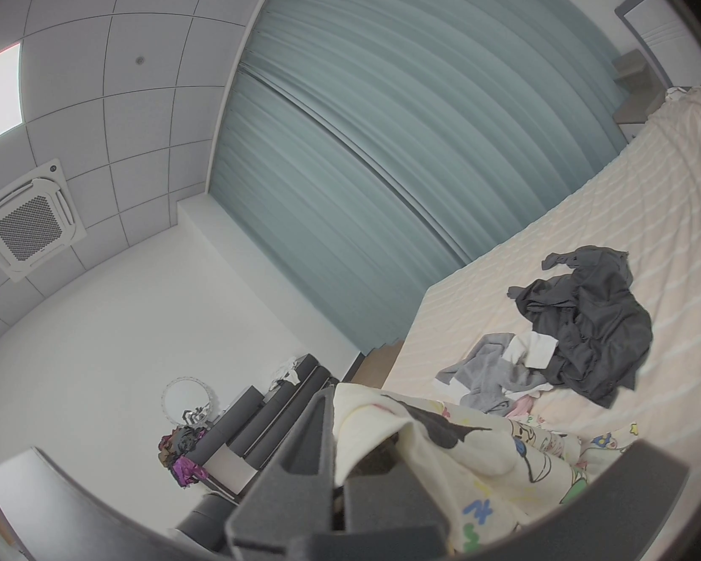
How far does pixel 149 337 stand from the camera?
1626 mm

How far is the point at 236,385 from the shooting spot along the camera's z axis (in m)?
1.931

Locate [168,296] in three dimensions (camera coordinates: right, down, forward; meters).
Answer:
(-1.988, 0.186, 1.927)

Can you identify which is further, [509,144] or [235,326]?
[235,326]

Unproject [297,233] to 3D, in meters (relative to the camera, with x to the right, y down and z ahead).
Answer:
(-0.515, -0.455, 2.060)

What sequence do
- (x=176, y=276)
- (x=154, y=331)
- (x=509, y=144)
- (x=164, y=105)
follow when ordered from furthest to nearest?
(x=176, y=276) > (x=154, y=331) > (x=164, y=105) > (x=509, y=144)

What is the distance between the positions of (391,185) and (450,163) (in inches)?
15.98

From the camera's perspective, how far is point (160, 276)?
1.955m

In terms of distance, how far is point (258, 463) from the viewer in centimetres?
142.2

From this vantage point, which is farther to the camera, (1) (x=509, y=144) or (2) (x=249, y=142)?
(2) (x=249, y=142)

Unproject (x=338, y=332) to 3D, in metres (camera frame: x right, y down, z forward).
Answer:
(-0.134, 0.610, 2.524)

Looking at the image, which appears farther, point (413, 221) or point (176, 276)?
point (176, 276)

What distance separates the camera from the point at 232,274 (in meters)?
2.201

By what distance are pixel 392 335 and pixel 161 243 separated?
2.940 metres

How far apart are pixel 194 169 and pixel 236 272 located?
1324 mm

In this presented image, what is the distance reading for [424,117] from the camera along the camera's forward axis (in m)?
1.094

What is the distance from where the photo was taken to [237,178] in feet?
6.690

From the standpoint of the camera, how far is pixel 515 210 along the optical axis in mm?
1130

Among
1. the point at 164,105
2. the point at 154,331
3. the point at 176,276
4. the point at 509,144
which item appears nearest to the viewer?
the point at 509,144

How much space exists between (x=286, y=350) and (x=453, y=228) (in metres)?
2.092

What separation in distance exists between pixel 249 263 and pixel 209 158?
1.354 m

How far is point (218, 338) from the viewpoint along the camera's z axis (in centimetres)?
204.2

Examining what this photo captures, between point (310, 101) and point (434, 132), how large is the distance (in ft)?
3.028
